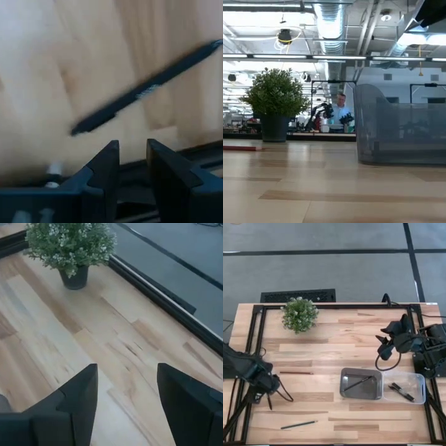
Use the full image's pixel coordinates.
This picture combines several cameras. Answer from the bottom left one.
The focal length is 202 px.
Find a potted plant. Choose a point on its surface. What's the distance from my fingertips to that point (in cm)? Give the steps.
Where the fingertips would meet: pixel (127, 369), depth ≈ 10.9 cm
Potted plant: pixel (70, 246), depth ≈ 39.3 cm
Forward = object depth − fingertip depth = 39.3 − 10.9 = 28.4 cm
Right of the fingertips ≈ -8.5 cm
Down from the fingertips ≈ -19.3 cm
Total distance = √(forward² + right² + down²) = √(28.4² + (-8.5)² + (-19.3)²) = 35.4 cm
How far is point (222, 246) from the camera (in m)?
2.242
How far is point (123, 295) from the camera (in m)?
0.537
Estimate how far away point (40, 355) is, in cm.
42.6
